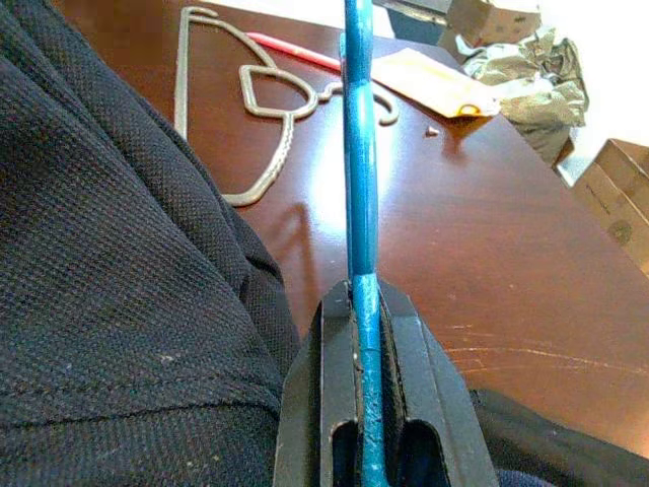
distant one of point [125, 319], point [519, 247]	Point [519, 247].
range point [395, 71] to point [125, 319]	45.2cm.
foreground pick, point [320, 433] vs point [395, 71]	Point [320, 433].
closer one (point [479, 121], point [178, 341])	Point [178, 341].
